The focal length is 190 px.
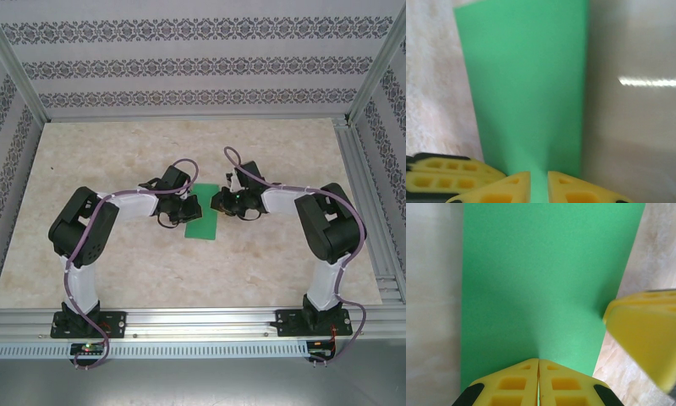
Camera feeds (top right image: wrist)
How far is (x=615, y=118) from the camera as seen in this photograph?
0.264ft

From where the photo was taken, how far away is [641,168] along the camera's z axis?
0.076m

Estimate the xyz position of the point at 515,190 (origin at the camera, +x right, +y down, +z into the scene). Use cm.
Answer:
(-0.9, 3.3, 6.9)

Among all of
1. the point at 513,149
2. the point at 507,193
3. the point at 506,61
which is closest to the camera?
the point at 507,193

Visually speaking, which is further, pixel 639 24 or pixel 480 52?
pixel 480 52

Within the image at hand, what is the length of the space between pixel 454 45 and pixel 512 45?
10.1cm

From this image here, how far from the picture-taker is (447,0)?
0.161 metres

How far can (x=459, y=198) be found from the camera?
0.207 ft

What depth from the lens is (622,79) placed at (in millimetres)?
76

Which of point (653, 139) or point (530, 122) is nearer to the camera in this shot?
point (653, 139)

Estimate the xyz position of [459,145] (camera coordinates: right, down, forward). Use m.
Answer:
(-0.083, 0.045, 0.192)

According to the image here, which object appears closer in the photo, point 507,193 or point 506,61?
point 507,193

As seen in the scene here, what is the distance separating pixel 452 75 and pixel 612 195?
0.165 m

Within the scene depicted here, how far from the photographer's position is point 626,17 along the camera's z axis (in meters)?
0.072

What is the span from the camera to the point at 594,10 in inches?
3.13

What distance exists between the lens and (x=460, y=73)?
0.166 metres

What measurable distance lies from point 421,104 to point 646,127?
0.904 feet

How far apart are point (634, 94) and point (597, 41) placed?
1.04 inches

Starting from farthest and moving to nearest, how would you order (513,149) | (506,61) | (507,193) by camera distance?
(513,149) → (506,61) → (507,193)

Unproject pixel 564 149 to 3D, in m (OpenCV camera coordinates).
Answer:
(0.011, 0.024, 0.093)

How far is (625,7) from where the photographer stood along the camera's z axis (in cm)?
7.2

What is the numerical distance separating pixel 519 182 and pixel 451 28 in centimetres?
14.8

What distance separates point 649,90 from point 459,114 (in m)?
0.162
